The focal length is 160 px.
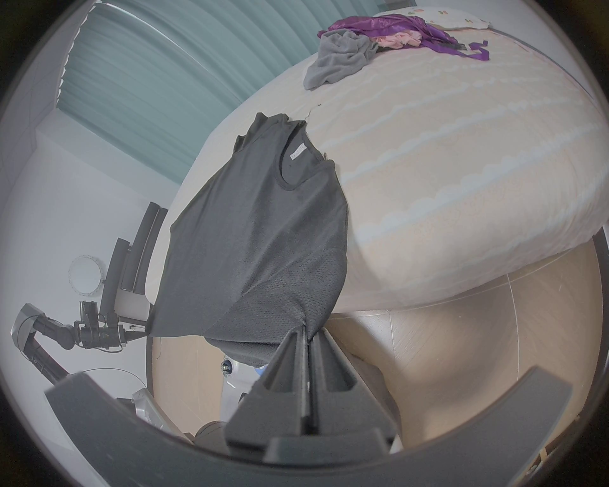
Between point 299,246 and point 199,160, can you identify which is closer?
point 299,246

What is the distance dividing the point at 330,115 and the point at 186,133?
6.702 ft

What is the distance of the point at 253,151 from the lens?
1.179ft

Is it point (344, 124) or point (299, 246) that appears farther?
point (344, 124)

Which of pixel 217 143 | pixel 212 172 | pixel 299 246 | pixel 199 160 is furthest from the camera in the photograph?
pixel 199 160

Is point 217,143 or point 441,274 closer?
point 441,274

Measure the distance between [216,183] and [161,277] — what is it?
1.218 feet

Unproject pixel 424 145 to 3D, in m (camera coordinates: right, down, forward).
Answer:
(0.132, -0.107, 0.138)

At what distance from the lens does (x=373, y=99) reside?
0.21 meters

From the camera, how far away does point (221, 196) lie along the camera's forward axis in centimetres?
35.7

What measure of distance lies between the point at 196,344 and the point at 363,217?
1.38 metres

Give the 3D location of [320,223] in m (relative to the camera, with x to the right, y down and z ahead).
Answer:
(0.017, -0.021, 0.172)

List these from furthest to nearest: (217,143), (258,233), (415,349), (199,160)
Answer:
(199,160) → (217,143) → (415,349) → (258,233)

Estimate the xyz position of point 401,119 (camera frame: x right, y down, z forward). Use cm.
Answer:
(13.0, -16.6, 16.6)

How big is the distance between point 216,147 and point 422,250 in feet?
3.02

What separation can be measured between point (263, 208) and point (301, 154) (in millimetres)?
107

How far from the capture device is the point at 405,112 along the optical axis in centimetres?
16.6

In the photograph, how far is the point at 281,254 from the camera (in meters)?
0.18

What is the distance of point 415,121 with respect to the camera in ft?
0.50

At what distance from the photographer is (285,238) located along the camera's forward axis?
186 mm

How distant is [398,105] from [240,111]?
1.07 meters

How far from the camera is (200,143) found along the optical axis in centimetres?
153.9

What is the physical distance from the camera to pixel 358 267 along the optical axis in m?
0.15
